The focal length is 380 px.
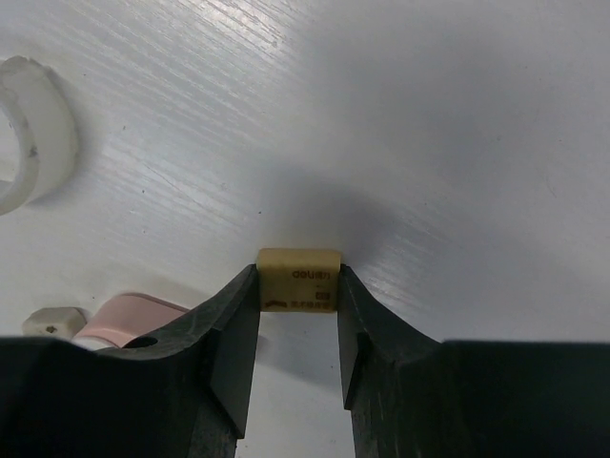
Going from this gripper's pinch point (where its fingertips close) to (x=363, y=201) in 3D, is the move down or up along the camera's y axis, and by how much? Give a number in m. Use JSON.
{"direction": "up", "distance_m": 0.028}

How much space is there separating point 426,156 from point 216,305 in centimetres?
8.5

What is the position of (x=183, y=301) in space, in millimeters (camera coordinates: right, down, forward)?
(-55, 32, 158)

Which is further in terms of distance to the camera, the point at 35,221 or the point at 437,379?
the point at 35,221

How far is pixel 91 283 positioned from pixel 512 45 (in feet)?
0.589

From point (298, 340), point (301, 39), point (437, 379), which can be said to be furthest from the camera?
point (298, 340)

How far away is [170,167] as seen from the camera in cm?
13.4

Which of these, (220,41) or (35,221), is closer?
(220,41)

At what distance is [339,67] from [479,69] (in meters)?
0.044

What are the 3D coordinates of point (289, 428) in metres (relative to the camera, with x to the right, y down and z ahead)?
(-0.012, 0.103, 0.189)

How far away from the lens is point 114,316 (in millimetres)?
143

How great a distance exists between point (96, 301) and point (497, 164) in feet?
0.556

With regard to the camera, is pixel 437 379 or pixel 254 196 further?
pixel 254 196

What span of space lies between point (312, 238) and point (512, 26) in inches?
3.73

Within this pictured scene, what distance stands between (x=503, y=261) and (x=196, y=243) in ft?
0.395

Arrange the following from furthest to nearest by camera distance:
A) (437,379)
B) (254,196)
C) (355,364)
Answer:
(254,196) → (355,364) → (437,379)

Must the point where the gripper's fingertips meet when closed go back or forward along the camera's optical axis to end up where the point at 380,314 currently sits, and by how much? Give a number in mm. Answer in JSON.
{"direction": "back", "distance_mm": 54}

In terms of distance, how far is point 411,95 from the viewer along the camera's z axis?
122 mm

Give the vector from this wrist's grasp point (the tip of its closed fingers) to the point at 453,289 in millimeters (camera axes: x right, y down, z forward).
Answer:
(63, 7, 3)

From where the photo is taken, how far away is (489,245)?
143 mm

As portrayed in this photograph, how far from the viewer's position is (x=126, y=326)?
0.137 metres

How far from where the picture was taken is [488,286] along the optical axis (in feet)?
0.494

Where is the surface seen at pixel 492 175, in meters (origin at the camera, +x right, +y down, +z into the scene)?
(0.063, -0.018, 0.132)

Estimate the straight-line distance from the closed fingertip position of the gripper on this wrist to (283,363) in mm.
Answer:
49

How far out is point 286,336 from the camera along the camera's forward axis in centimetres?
16.4

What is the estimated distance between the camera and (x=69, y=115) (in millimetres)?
126

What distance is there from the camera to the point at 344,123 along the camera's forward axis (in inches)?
4.96
